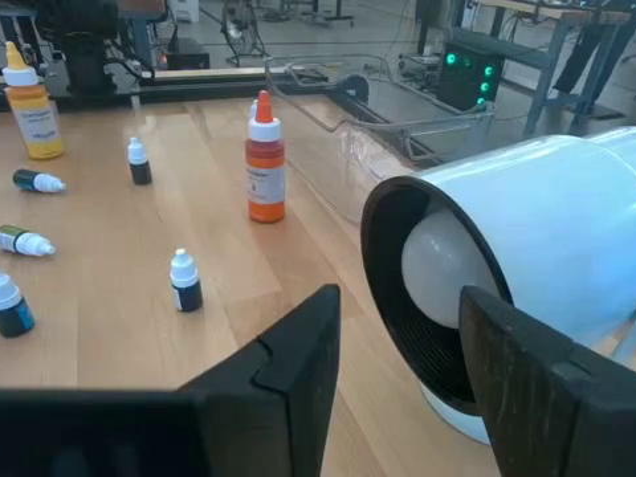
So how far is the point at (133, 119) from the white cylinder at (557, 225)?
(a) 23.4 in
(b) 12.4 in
(a)
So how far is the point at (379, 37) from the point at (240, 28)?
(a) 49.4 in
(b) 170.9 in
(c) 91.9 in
(a)
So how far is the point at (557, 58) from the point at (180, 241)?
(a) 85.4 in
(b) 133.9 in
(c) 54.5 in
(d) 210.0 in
(b)
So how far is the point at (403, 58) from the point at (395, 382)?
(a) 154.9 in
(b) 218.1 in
(a)
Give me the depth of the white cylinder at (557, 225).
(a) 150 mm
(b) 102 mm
(a)
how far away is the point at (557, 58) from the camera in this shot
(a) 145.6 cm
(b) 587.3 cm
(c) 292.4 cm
(c)
